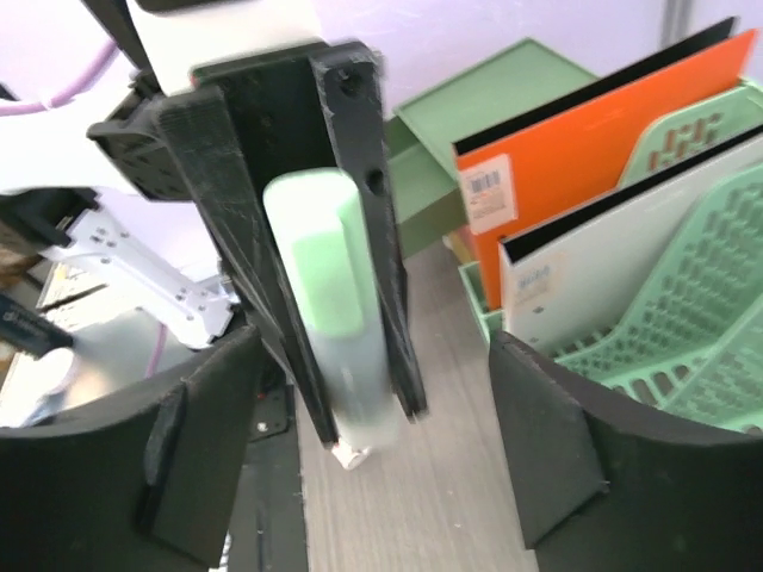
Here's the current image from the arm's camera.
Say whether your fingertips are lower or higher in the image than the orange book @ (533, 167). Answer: lower
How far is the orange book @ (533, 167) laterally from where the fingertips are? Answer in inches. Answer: right by 4.8 inches
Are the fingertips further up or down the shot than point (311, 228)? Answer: down
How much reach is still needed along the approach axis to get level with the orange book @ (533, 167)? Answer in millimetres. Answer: around 232 millimetres
